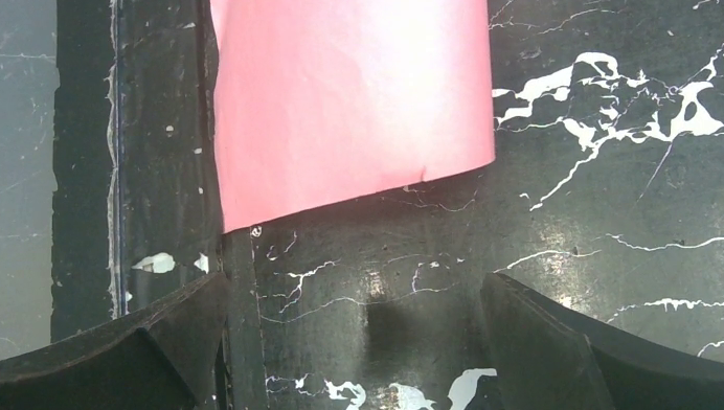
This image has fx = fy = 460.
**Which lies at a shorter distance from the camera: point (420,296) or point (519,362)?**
point (519,362)

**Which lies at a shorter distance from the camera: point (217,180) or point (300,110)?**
point (300,110)

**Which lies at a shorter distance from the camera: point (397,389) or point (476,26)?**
point (476,26)

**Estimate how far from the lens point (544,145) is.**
roughly 9.3 inches

